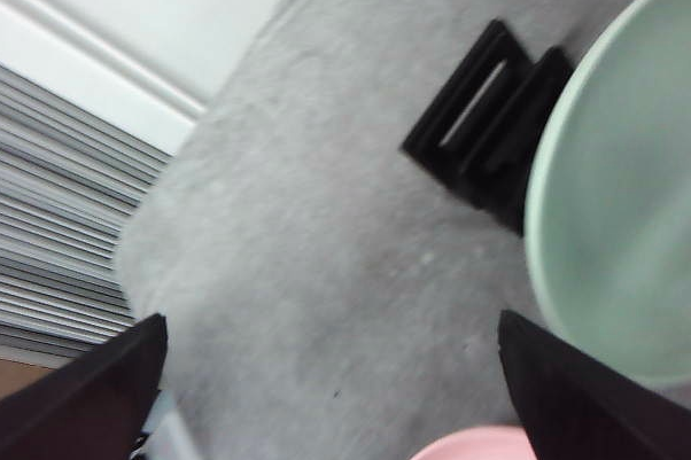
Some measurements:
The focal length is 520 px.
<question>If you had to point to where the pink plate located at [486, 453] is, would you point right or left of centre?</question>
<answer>Right</answer>
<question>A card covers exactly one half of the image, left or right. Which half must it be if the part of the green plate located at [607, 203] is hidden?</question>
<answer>Right</answer>
